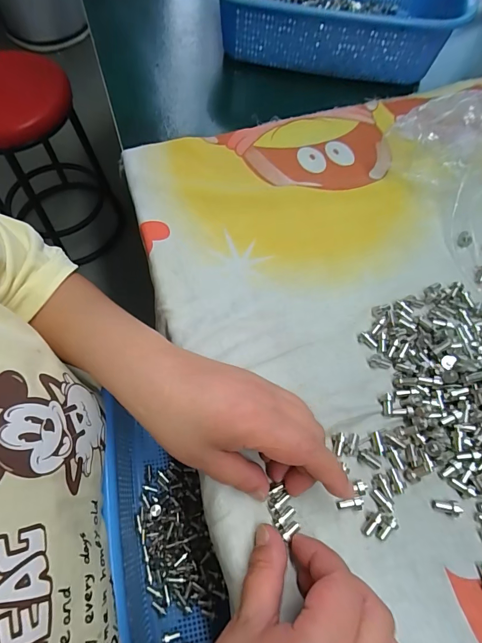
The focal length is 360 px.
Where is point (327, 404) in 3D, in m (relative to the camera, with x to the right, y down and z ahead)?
(0.062, 0.061, 0.269)

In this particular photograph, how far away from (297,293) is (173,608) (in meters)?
0.304

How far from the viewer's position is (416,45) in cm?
40.5

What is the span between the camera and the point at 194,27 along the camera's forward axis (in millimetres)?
506

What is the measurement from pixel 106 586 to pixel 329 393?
194 mm

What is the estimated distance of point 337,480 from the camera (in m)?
0.200

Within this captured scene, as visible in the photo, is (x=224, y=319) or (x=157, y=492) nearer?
(x=224, y=319)

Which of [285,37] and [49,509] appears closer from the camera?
[49,509]

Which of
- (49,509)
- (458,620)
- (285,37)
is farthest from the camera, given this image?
(285,37)

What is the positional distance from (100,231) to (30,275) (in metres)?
1.313

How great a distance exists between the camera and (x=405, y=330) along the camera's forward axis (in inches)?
11.67

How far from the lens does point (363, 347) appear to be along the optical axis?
0.957 feet

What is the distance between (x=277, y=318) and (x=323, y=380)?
2.38 inches

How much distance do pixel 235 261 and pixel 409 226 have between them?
0.549 feet

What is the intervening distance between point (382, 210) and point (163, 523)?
1.194 feet

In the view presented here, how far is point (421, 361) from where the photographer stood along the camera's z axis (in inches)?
11.04

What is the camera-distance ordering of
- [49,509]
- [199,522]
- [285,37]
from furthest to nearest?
1. [285,37]
2. [199,522]
3. [49,509]

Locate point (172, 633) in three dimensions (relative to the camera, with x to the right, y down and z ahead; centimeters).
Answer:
(-6.1, 27.5, 30.8)

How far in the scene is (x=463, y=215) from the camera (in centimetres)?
34.7

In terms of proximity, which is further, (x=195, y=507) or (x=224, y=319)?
(x=195, y=507)

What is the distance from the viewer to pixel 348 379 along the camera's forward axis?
0.279m

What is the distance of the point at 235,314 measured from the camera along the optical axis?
0.297 meters

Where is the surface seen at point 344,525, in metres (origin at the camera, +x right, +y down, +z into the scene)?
(0.066, 0.131, 0.234)
